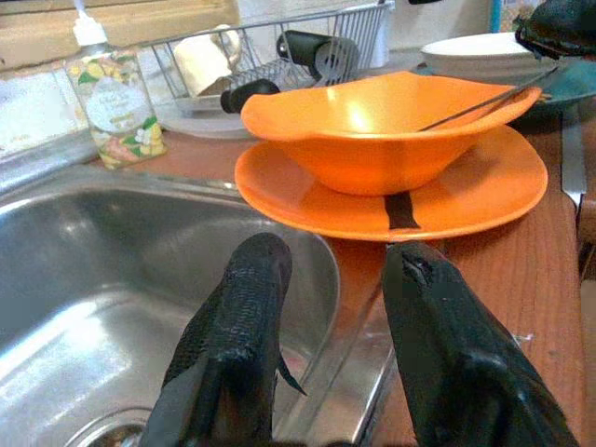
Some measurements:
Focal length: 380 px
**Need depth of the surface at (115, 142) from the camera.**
41.8 cm

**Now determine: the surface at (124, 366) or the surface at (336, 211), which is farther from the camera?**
the surface at (124, 366)

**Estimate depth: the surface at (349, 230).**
20.0 cm

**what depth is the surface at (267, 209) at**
23.5 cm

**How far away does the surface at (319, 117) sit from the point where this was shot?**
32.5 cm

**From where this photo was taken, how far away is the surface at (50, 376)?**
36.6 cm

